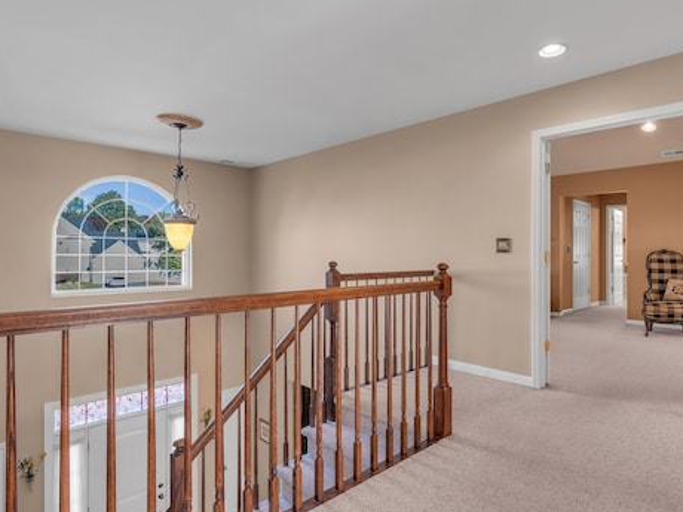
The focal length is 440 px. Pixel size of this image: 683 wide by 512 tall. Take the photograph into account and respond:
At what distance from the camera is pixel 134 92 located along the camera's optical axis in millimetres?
3738

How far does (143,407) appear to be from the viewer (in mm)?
5568

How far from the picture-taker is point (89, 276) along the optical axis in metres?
5.53

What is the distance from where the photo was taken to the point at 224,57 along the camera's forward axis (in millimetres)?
3015

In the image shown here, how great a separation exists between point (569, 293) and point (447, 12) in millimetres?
6360

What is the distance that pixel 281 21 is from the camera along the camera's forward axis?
2.51 metres

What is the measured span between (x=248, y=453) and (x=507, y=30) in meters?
2.55

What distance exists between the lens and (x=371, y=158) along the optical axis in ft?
15.8

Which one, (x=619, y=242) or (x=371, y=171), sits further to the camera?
(x=619, y=242)

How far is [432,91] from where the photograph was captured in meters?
3.43

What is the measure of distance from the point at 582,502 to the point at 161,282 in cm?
551

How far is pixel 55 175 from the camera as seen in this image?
5.19 metres

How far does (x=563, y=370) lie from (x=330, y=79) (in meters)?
3.19

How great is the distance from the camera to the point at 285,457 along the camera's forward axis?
105 inches

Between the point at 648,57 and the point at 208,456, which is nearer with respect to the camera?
the point at 648,57

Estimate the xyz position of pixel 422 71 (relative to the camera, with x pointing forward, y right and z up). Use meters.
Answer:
(3.08, 0.59, 1.32)

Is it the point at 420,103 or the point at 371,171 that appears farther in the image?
the point at 371,171

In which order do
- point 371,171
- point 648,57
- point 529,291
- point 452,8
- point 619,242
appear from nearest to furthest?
point 452,8 → point 648,57 → point 529,291 → point 371,171 → point 619,242

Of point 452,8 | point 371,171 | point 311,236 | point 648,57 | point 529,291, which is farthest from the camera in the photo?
point 311,236

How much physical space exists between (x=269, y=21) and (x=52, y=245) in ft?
13.2

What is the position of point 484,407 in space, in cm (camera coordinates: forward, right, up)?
(297, 101, -105)

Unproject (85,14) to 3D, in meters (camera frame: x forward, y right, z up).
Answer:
(2.53, -1.38, 1.32)

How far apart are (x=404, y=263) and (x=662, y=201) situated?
4.38 meters
